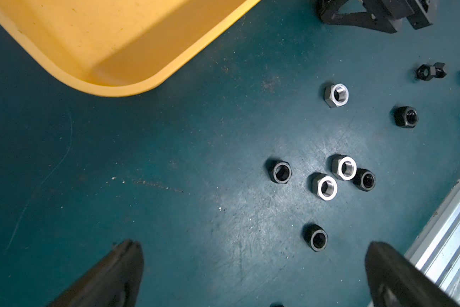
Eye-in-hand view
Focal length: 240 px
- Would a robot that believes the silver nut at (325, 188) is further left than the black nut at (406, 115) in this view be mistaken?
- no
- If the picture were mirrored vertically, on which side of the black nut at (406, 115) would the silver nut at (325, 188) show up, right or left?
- left
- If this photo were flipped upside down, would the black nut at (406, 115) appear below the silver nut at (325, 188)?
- yes
